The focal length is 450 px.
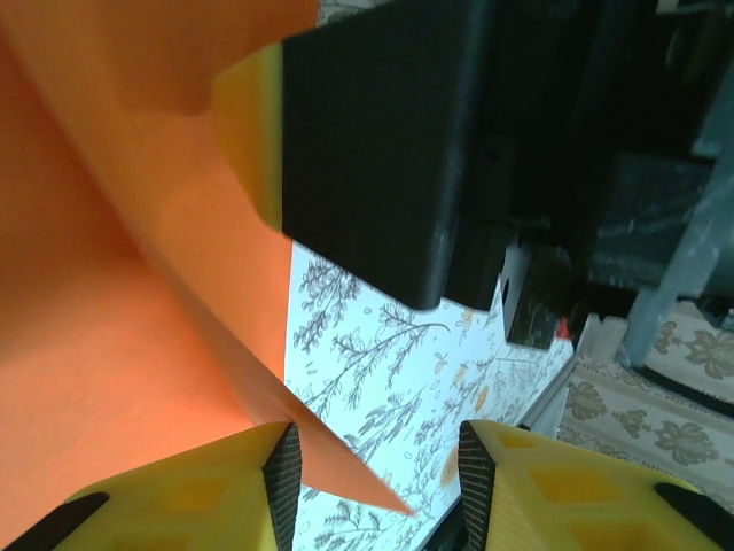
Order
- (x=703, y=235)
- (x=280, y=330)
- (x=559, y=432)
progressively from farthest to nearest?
(x=559, y=432) > (x=280, y=330) > (x=703, y=235)

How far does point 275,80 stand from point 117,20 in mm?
48

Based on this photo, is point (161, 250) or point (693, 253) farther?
point (161, 250)

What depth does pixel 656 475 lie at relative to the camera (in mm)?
66

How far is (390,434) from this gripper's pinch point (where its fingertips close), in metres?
0.168

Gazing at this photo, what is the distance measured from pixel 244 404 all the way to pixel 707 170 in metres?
0.140

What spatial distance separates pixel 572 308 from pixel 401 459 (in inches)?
8.59

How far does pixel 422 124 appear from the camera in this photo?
0.237ft

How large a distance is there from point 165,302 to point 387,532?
23.8 centimetres

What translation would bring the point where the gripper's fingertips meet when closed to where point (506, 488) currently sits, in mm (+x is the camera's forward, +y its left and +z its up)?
(-30, -18, 4)

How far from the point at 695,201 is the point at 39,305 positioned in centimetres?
12.6

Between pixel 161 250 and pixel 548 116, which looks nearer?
pixel 548 116

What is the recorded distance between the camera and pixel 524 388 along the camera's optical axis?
0.467m

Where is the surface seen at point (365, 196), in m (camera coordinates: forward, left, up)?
(0.081, 0.001, 0.014)

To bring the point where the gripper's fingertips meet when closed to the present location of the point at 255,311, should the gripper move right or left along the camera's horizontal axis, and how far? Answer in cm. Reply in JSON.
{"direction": "left", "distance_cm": 4.0}

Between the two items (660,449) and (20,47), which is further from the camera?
(660,449)

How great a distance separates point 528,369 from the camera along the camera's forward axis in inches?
17.80

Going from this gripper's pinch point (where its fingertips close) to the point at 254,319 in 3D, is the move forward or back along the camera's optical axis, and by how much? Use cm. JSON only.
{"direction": "forward", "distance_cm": 5.6}

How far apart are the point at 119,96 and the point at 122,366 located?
0.223 ft

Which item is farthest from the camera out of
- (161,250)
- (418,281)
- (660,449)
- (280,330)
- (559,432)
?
(559,432)

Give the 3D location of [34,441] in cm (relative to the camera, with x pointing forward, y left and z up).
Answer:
(10.6, 8.1, -4.0)

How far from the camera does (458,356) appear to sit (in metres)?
0.299

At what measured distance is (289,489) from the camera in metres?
0.084

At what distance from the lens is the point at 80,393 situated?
112 millimetres

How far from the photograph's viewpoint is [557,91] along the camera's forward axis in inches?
2.84

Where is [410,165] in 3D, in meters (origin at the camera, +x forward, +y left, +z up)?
(0.076, -0.007, 0.019)

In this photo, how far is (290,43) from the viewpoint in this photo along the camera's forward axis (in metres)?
0.074
